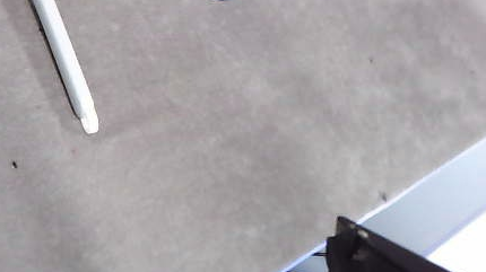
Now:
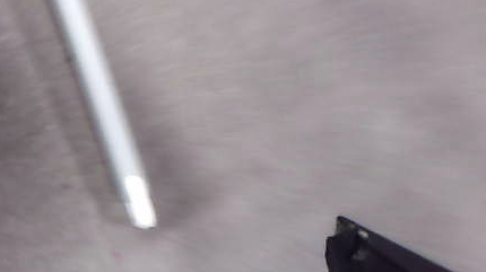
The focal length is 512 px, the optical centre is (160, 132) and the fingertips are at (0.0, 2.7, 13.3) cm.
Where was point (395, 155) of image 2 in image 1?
[263, 105]
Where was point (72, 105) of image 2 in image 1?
[42, 58]
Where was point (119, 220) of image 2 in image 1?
[75, 130]
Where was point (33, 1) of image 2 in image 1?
out of view
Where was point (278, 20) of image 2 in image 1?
[185, 18]
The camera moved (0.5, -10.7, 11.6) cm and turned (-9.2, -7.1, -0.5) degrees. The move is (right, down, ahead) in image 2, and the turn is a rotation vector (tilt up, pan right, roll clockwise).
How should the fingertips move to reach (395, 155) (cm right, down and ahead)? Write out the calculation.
In image 1: (263, 105)
Lens distortion: small
Without the rotation = (263, 105) rotated by (9.2, 7.1, 0.5) degrees = (335, 20)
Parallax in y = 20 - 155 = -135 px
Pixels from centre = 20 - 132 = -112 px
Depth = (focal length * move down - pixels from centre * move ahead) / parallax = (512 * (-10.7) - (-112) * 11.6) / (-135) = (-5478.4 - (-1299.2)) / (-135) = -4179.2 / (-135) = 31.0 cm
Right of the camera = (x - centre x) * depth / focal length = (395 - 160) * 31.0 / 512 = 14.2 cm
Down from the camera = (y - centre y) * depth / focal length = (155 - 132) * 31.0 / 512 = 1.4 cm
Offset = (right, down, depth) - fingertips = (14.2, 1.4, 31.0) - (0.0, 2.7, 13.3) = (14.2, -1.3, 17.7) cm
Would closing now pinch that exact spot? no
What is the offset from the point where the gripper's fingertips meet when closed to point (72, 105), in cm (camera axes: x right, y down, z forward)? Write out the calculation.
In image 1: (42, 58)
Lens distortion: small
Without the rotation = (42, 58) rotated by (9.2, 7.1, 0.5) degrees = (105, -27)
Parallax in y = -27 - 105 = -132 px
Pixels from centre = -27 - 132 = -159 px
Depth = (focal length * move down - pixels from centre * move ahead) / parallax = (512 * (-10.7) - (-159) * 11.6) / (-132) = (-5478.4 - (-1844.4)) / (-132) = -3634 / (-132) = 27.5 cm
Right of the camera = (x - centre x) * depth / focal length = (72 - 160) * 27.5 / 512 = -4.7 cm
Down from the camera = (y - centre y) * depth / focal length = (105 - 132) * 27.5 / 512 = -1.5 cm
Offset = (right, down, depth) - fingertips = (-4.7, -1.5, 27.5) - (0.0, 2.7, 13.3) = (-4.7, -4.2, 14.2) cm
Would closing now pinch that exact spot? no
